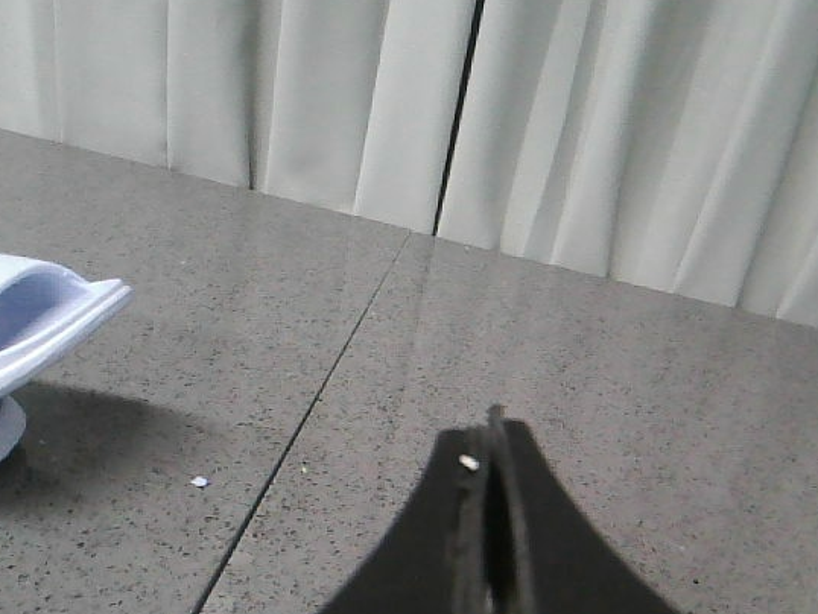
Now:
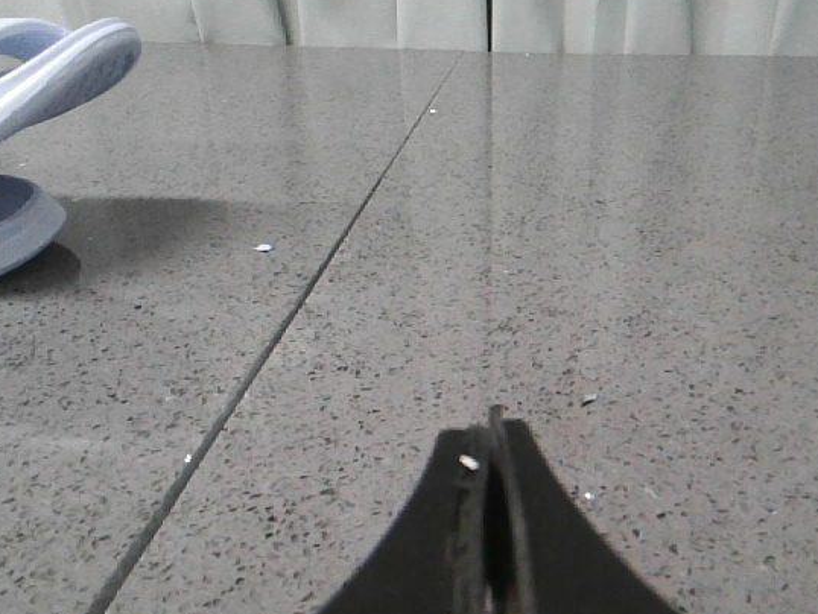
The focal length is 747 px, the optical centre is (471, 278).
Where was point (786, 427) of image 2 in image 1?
out of view
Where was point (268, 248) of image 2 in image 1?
[203, 483]
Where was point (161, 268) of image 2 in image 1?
[105, 494]
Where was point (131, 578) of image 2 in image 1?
out of view
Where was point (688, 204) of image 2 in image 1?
[570, 482]
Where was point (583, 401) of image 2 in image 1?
out of view
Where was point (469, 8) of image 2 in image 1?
[423, 195]
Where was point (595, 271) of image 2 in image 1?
hidden
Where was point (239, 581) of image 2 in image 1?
out of view
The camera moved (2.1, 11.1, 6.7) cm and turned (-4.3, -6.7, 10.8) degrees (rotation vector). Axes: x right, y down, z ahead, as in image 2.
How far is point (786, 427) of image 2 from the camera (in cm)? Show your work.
Match in image 1: out of view, so can't triangulate
Depth ≈ 23.6 cm
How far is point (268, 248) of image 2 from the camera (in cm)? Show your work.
Match in image 1: (203, 483)
Lens distortion: small
With the camera's turn undone = (203, 483) rotated by (4.3, 6.7, -10.8) degrees = (337, 455)
Parallax in y = 455 − 248 = 207 px
Pixels from centre = 455 − 278 = 177 px
Depth = (focal length × move down − pixels from centre × move ahead) / parallax = (747 × 11.1 − 177 × 6.7) / 207 = (8291.7 − 1185.9) / 207 = 7105.8 / 207 = 34.3 cm
